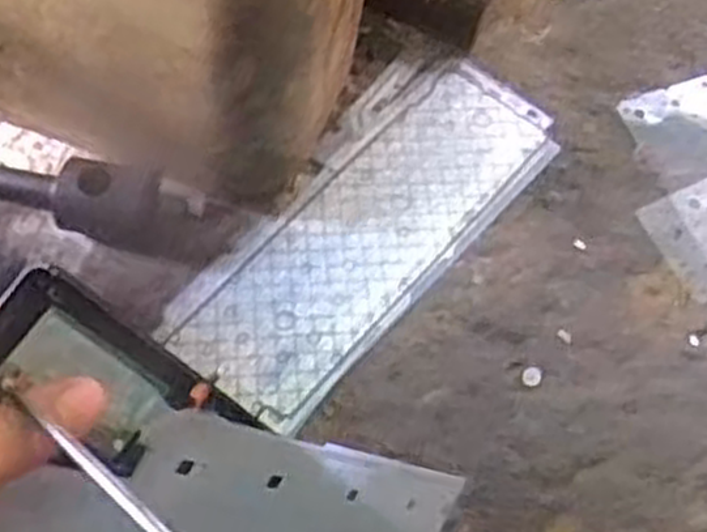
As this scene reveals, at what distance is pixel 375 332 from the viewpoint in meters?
0.786

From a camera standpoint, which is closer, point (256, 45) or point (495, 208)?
point (256, 45)

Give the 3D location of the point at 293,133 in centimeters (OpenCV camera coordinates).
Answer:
(-4.5, -9.9, 76.1)

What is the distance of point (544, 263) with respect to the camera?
2.685 feet

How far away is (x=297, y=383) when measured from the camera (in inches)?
30.11

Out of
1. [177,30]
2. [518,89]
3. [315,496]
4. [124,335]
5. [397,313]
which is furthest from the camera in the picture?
[518,89]

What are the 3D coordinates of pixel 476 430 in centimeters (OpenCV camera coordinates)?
(9.1, 12.2, 76.1)

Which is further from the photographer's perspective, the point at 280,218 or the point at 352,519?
the point at 280,218

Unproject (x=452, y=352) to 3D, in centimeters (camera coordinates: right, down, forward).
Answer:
(7.7, 6.6, 78.9)

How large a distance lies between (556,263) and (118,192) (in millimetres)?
347

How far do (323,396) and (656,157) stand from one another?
35.1 cm

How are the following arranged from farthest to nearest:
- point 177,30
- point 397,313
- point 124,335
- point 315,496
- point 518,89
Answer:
point 518,89 → point 397,313 → point 177,30 → point 315,496 → point 124,335

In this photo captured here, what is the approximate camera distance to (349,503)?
1.765 ft

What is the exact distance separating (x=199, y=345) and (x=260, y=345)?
0.047 meters

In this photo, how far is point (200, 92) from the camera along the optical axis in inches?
26.37

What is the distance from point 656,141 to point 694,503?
305 millimetres

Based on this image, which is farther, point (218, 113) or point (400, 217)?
point (400, 217)

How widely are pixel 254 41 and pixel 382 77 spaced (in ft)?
0.929

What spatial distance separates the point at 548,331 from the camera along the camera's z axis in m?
0.795

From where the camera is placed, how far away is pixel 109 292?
798 millimetres

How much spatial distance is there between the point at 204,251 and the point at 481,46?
1.029 feet

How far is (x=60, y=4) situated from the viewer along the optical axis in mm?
646

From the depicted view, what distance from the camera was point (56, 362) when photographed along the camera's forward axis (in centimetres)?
32.9
